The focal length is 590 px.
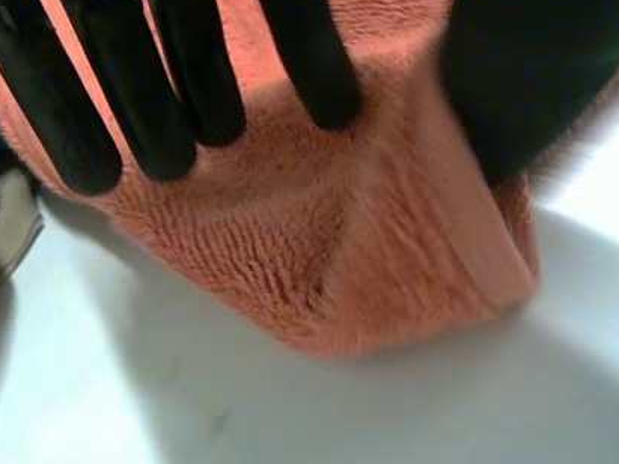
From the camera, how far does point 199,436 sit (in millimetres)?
151

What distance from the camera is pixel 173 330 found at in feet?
0.574

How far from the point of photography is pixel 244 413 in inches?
6.00

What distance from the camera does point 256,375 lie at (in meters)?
0.159

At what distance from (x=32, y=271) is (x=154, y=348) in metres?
0.077

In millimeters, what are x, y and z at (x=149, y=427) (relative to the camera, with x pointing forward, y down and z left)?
(155, 51, 42)

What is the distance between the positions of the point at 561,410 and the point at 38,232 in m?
0.200

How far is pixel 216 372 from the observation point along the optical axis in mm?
162

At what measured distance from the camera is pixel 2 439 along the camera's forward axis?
165mm

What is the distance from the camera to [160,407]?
15.9cm

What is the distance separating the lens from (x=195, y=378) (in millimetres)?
162

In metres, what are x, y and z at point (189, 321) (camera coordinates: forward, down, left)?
(0.176, 0.027, 0.036)

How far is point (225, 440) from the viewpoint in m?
0.149

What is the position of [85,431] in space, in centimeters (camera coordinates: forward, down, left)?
(15.9, 5.4, 6.1)
